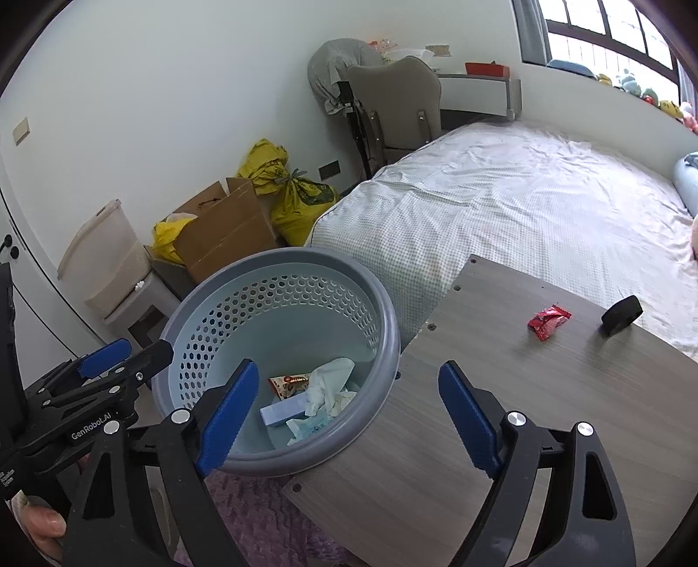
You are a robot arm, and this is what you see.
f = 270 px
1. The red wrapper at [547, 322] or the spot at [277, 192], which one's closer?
The red wrapper at [547, 322]
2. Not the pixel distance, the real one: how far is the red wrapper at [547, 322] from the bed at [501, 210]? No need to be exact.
39 centimeters
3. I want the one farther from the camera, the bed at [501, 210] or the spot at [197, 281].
The spot at [197, 281]
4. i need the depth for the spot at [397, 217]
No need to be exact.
54 centimeters
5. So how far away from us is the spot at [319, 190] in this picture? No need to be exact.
127 centimeters
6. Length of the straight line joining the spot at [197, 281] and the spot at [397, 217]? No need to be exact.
79 centimeters
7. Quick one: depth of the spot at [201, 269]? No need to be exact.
91 centimeters
